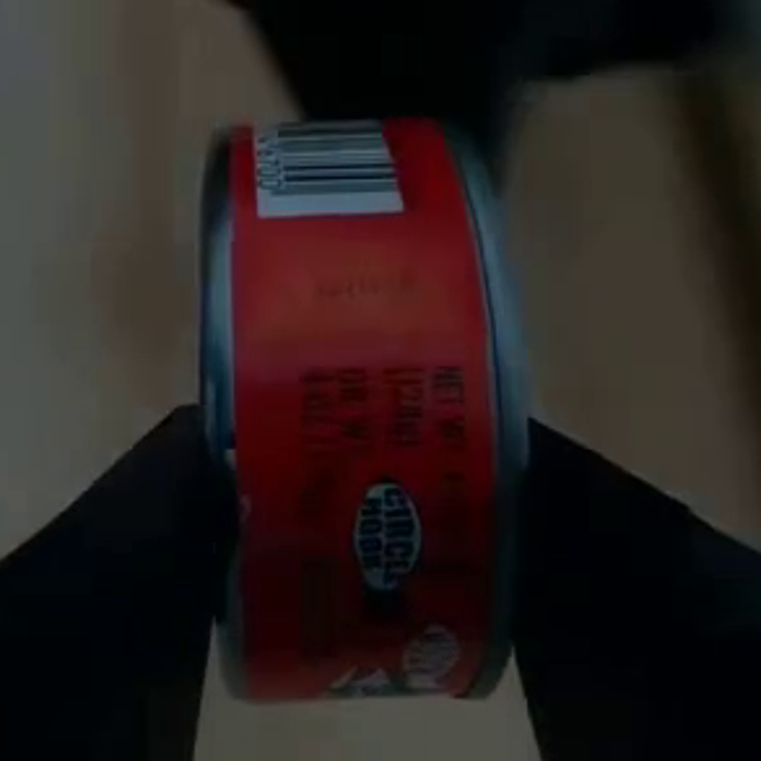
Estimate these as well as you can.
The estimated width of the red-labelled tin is 3.1cm.
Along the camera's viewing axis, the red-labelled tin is 8.1cm out.
